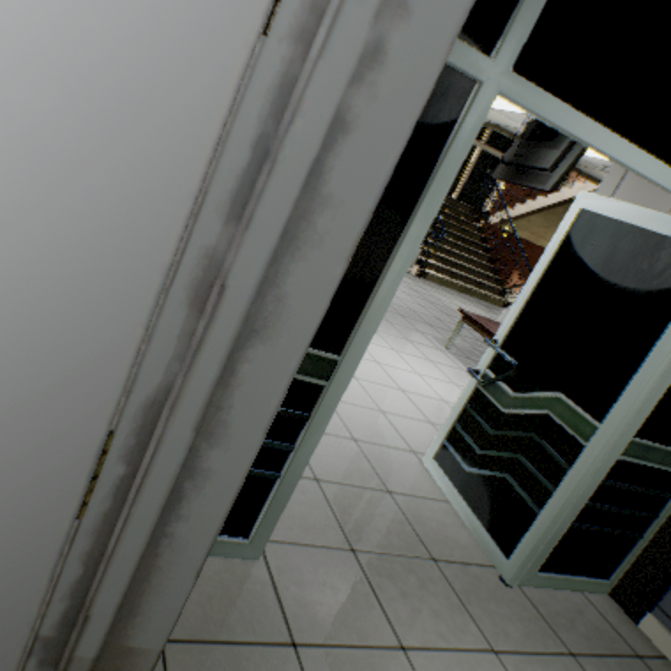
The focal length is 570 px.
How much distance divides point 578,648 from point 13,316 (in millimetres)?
3109

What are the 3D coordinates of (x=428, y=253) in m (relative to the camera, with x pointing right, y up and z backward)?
(1.96, 1.82, -12.62)

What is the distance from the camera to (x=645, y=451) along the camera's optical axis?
306cm

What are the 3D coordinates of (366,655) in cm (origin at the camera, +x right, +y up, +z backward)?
(10, -121, -222)

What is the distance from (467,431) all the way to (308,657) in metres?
1.94

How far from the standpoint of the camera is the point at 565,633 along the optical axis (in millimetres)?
2992

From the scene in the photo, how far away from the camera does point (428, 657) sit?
2375 mm

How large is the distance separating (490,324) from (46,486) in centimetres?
669

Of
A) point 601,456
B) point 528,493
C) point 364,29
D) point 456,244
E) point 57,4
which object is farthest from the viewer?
point 456,244

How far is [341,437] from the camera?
12.4 ft

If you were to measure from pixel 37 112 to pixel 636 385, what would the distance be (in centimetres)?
282

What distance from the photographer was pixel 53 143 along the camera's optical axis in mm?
625

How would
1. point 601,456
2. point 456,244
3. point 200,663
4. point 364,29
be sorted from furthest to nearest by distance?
point 456,244
point 601,456
point 200,663
point 364,29

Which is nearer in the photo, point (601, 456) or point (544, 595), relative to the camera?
point (601, 456)

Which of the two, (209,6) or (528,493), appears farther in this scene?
(528,493)

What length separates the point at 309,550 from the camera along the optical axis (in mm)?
2607

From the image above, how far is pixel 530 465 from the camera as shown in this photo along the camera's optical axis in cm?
320

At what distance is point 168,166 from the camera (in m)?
0.66

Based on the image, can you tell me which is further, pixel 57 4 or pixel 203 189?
pixel 203 189

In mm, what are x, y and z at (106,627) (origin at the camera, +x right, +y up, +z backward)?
(-410, -518, -988)

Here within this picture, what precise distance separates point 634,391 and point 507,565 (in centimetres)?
111

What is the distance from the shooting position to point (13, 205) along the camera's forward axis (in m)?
0.64

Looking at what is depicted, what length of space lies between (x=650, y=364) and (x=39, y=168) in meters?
2.79
